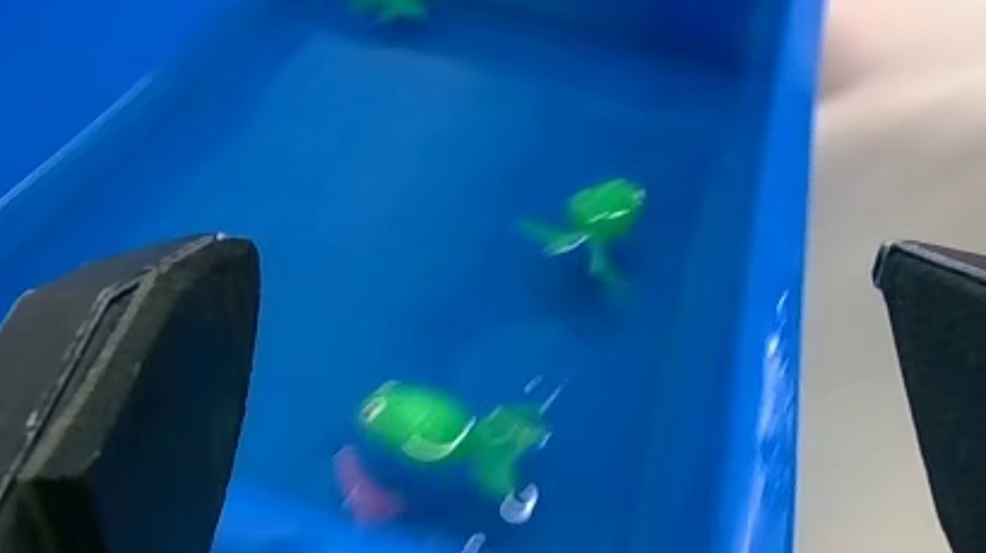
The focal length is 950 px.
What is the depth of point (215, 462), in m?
0.083
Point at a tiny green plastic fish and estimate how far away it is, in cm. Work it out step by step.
Pixel: (417, 421)
Edges: (376, 391), (521, 456)
Size in the image = √((521 − 376)² + (456 − 391)²) = 159 px
Actual size ≈ 3.5 cm
Distance from the camera = focal length × actual size ÷ size in the image = 950 × 3.5 ÷ 159 = 20.9 cm
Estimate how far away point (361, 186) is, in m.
0.278
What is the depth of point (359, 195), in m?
0.274
